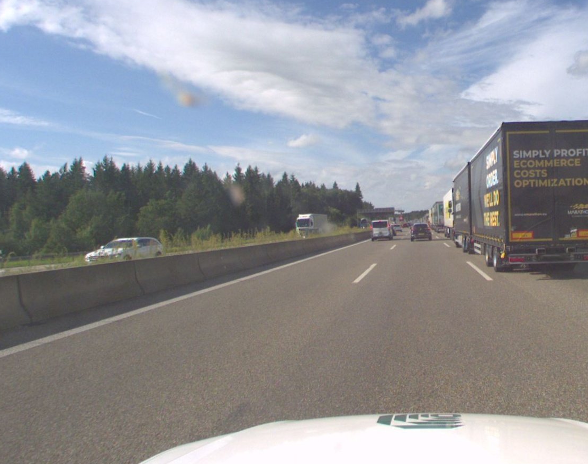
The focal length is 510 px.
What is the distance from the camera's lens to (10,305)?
9.69 meters

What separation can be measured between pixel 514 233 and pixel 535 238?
58 centimetres

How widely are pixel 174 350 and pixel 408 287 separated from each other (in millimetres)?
6515

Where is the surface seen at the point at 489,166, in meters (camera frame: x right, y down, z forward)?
(4.90, -1.62, 12.09)

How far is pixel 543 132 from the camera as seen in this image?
11799 mm

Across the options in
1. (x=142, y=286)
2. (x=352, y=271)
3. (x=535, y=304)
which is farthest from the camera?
(x=352, y=271)

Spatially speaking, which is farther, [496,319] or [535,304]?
[535,304]

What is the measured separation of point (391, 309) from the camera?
908 cm

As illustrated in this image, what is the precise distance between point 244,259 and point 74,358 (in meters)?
13.6

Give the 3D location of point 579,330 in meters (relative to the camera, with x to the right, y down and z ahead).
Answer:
(3.88, 1.34, 6.36)

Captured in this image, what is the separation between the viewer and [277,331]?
309 inches

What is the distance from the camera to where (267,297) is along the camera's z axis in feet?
38.0

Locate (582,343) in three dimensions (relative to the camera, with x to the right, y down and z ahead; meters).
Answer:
(3.47, 1.35, 5.63)

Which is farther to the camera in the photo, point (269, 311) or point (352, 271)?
point (352, 271)

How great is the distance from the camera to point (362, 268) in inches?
704

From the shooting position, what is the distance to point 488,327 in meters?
7.02

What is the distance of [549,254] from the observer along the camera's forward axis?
1210 cm

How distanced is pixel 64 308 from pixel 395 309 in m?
6.08

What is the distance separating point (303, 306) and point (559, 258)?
6947 millimetres

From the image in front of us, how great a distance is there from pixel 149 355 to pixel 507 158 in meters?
9.37

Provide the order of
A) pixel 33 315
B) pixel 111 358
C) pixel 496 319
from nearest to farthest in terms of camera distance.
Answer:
1. pixel 111 358
2. pixel 496 319
3. pixel 33 315

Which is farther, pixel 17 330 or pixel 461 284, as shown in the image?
pixel 461 284

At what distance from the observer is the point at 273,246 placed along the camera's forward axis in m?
24.4
